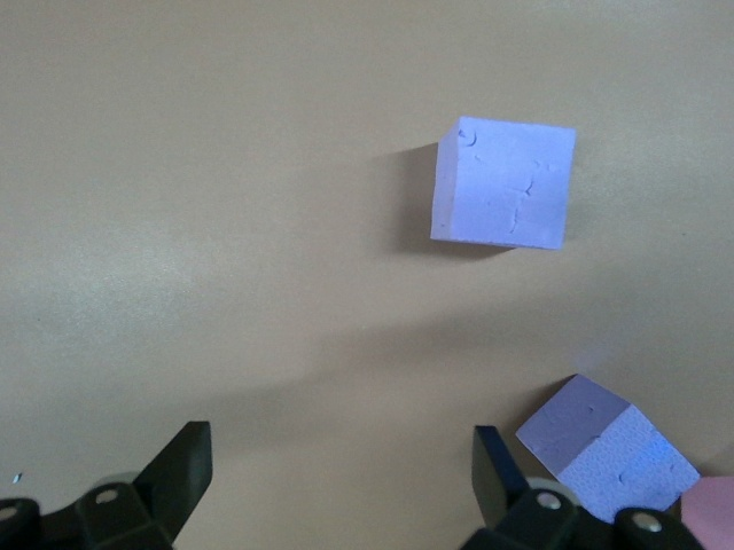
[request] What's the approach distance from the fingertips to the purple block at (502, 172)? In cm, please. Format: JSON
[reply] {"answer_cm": 6.9}
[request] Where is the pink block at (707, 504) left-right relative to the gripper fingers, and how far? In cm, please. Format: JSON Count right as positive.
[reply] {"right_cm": 24.2}
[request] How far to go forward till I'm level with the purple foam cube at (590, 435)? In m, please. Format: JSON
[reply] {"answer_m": 0.074}
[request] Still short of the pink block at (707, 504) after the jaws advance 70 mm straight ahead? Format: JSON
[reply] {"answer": true}
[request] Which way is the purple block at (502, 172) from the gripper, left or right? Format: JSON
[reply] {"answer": "right"}
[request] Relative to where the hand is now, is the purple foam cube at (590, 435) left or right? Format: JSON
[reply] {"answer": "right"}
